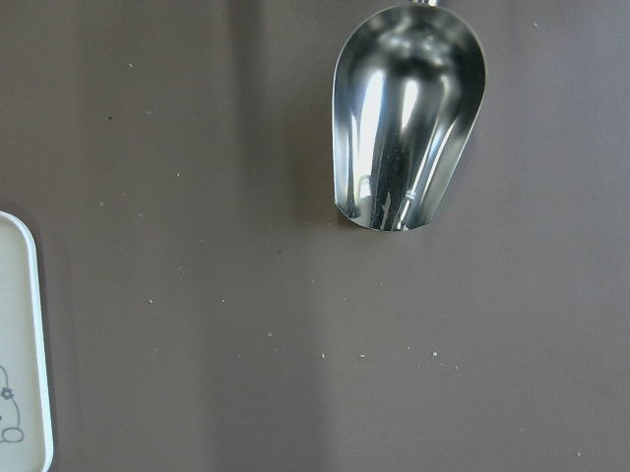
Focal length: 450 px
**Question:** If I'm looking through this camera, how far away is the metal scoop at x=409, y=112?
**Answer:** 0.305 metres

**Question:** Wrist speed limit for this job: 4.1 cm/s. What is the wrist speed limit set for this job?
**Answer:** 4.1 cm/s

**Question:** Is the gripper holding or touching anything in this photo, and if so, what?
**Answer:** No gripper fingers are clearly visible, but a metal scoop extends into view from the top edge.

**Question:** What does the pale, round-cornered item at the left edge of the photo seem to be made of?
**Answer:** White plastic

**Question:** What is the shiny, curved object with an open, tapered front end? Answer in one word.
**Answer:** Scoop

